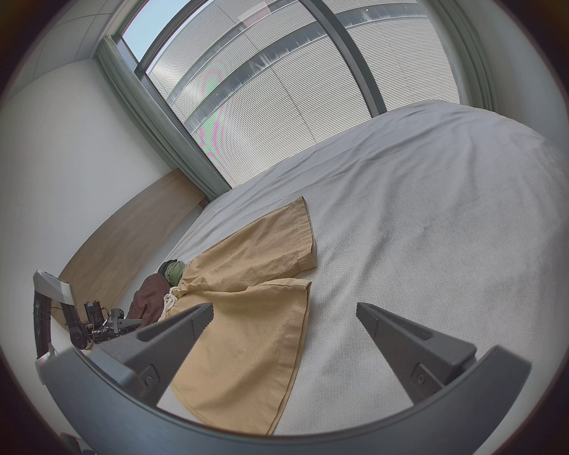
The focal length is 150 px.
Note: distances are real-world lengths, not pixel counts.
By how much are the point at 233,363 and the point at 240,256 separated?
0.219m

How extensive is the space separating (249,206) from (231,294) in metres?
0.442

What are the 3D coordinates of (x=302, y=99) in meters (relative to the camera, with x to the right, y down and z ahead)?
(0.131, -0.900, 0.886)

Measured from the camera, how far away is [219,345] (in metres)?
0.208

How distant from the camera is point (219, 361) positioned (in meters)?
0.183

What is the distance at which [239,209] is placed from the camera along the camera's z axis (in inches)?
26.33

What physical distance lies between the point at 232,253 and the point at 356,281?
30.6 centimetres

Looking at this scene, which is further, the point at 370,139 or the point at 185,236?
the point at 185,236

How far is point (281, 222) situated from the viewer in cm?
37.0

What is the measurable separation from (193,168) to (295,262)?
54.20 inches

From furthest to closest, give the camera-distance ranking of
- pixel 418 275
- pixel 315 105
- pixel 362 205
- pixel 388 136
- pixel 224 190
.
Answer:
pixel 224 190 → pixel 315 105 → pixel 388 136 → pixel 362 205 → pixel 418 275

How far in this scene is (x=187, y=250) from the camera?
0.685m

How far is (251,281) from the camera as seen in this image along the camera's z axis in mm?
255

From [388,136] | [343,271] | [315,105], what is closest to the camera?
[343,271]

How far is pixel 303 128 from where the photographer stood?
1019 mm

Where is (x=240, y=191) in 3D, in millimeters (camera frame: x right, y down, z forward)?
(-288, -240, 989)

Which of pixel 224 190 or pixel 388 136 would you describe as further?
pixel 224 190

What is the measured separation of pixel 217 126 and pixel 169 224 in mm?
883

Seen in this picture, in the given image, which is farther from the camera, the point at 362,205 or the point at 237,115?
the point at 237,115

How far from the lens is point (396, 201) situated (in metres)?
0.226

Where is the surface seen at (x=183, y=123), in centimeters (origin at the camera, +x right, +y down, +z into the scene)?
(-92.3, -95.4, 108.7)

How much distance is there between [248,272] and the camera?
271mm

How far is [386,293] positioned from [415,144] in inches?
16.64
